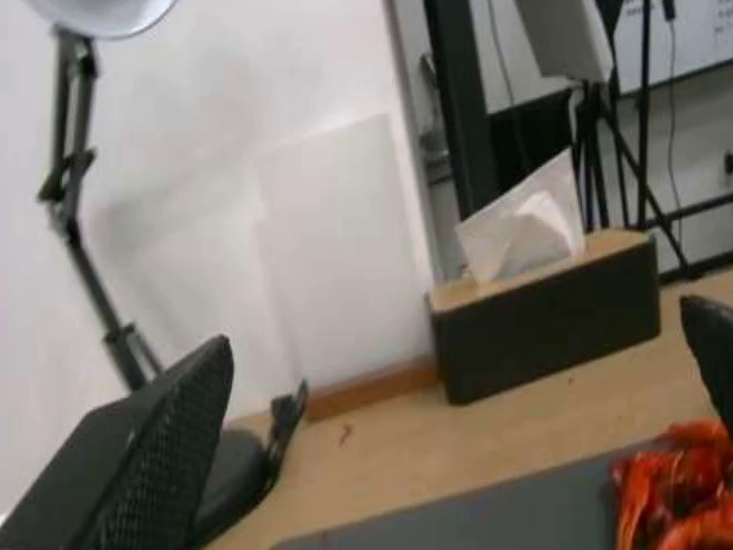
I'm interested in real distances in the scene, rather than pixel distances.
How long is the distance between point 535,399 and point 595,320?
88 mm

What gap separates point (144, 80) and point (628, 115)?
7.370ft

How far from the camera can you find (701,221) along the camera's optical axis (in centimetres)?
241.6

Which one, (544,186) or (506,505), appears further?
(544,186)

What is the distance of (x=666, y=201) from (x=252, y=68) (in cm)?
237.8

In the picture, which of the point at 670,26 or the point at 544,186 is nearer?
the point at 544,186

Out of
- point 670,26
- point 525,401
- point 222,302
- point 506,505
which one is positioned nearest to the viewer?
point 506,505

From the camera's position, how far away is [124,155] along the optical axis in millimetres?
642

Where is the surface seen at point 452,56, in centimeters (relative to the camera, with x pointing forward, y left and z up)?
(71.9, -11.7, 22.0)

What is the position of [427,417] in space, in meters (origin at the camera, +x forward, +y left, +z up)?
(0.542, -0.062, -0.108)

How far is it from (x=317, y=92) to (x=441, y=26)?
0.723 ft

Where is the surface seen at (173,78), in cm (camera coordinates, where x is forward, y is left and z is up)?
(61.8, 21.3, 16.4)

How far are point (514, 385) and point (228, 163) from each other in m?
0.365

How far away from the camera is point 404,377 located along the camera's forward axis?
0.601m

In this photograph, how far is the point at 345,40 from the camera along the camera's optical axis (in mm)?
588

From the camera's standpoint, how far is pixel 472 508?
39.8cm

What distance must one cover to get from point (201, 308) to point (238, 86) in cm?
20.2

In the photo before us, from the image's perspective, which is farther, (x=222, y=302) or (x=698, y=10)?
(x=698, y=10)

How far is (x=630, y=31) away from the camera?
7.007 ft

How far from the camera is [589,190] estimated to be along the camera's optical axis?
2.016 metres

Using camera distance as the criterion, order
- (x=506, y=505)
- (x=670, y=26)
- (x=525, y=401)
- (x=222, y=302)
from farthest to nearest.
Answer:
(x=670, y=26) > (x=222, y=302) > (x=525, y=401) > (x=506, y=505)

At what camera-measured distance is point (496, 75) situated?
240.9 centimetres

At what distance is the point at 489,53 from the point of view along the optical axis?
2381 mm
